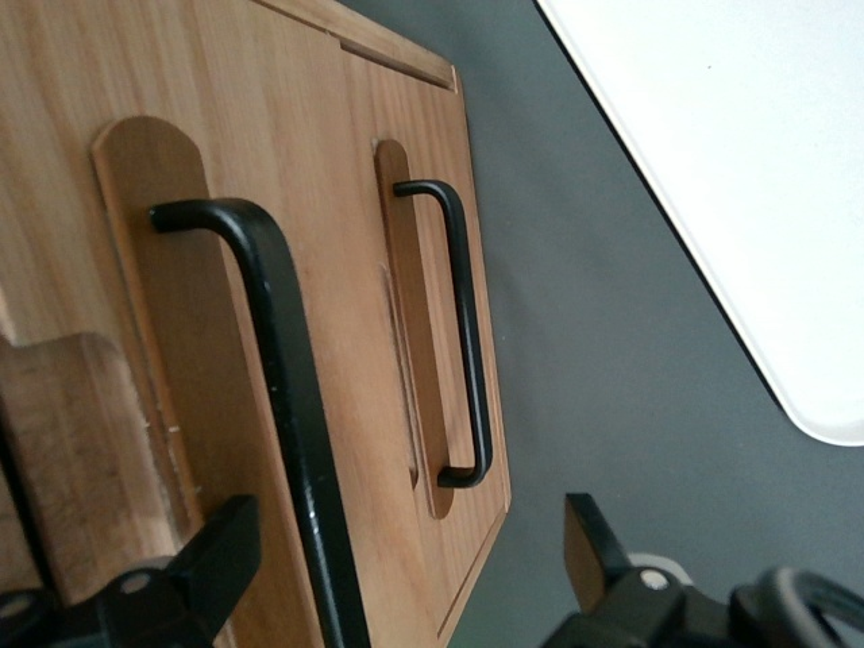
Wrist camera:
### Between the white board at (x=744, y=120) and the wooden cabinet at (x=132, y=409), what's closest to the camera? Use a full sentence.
Looking at the white board at (x=744, y=120) and the wooden cabinet at (x=132, y=409), what sits nearer the lens is the wooden cabinet.

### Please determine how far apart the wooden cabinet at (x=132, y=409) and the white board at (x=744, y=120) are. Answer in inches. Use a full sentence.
The white board at (x=744, y=120) lies at a distance from the wooden cabinet at (x=132, y=409) of about 13.6 inches.

